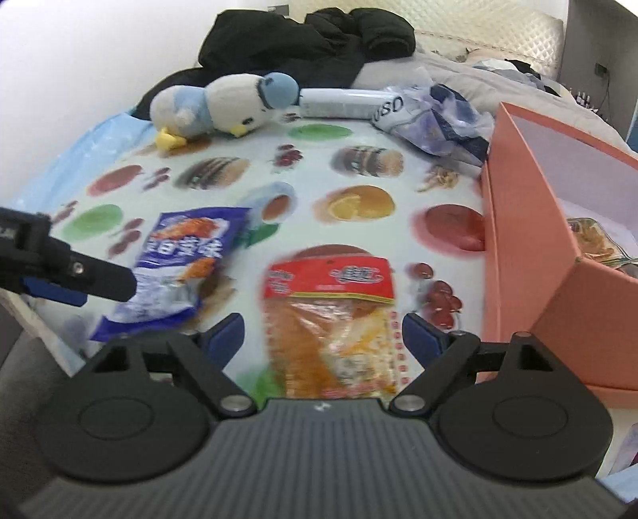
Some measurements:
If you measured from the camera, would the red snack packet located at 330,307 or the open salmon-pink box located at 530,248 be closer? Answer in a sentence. Comparing how far the red snack packet located at 330,307 and the open salmon-pink box located at 530,248 are from the camera, the nearer is the open salmon-pink box.
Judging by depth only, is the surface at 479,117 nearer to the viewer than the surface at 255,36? yes
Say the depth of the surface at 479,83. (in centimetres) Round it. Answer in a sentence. The camera is separated from the surface at 479,83 by 58 cm.
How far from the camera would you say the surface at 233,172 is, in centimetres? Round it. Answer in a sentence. The distance from the camera to the surface at 233,172 is 38 cm.
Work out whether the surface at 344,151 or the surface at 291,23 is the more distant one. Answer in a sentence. Between the surface at 344,151 and the surface at 291,23, the greater distance from the camera belongs to the surface at 291,23.
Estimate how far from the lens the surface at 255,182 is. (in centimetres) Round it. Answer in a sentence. Looking through the camera, the surface at 255,182 is about 36 cm away.
